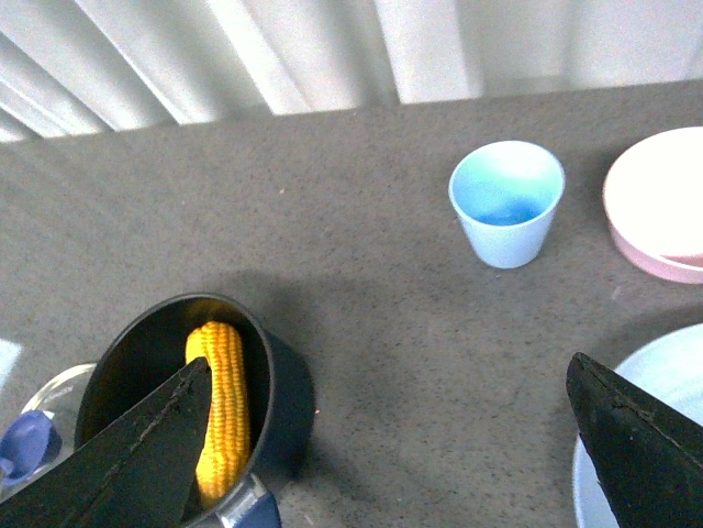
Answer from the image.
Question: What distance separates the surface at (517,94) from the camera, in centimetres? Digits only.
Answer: 46.6

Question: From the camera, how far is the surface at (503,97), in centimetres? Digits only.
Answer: 46.1

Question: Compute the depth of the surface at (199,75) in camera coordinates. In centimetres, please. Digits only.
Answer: 55.1

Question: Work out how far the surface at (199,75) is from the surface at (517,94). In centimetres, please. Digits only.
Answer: 38.5

